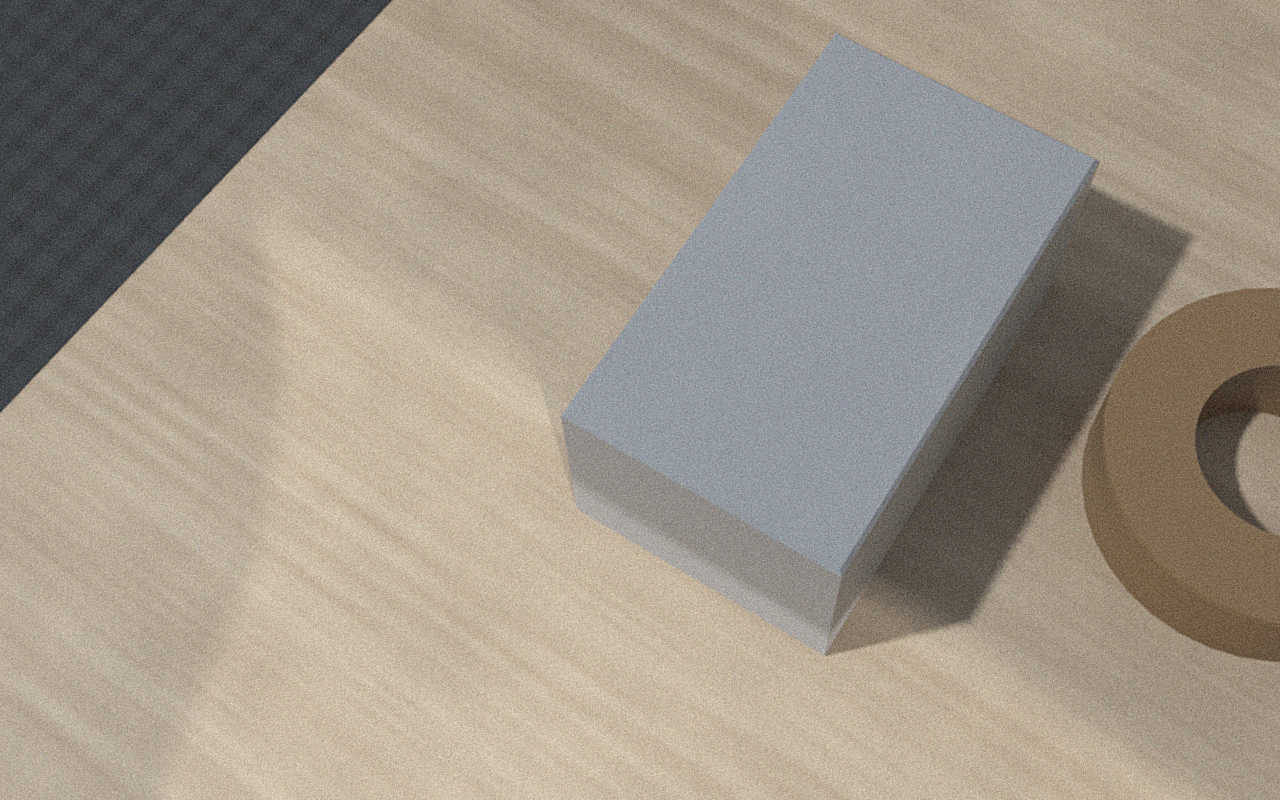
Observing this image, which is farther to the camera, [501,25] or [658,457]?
[501,25]

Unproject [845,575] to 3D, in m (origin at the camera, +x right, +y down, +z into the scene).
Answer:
(0.031, 0.027, 0.265)

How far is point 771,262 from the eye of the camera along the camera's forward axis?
0.284m

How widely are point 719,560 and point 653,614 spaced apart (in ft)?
0.069

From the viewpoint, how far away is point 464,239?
1.104 feet

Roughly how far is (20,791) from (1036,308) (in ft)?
0.658

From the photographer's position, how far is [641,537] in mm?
303

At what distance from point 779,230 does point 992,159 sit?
3.9 centimetres

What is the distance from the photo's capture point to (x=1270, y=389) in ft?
1.007

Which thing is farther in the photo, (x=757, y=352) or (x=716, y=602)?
(x=716, y=602)

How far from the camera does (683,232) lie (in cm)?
33.6

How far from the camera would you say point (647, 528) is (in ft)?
0.972

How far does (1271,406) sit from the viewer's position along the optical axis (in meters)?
0.313

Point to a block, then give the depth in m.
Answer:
(824, 338), 0.278 m

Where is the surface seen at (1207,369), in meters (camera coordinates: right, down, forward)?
(0.098, -0.005, 0.299)

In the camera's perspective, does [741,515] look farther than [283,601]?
No

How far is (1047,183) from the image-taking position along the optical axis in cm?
28.9

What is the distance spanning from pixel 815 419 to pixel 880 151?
51 mm
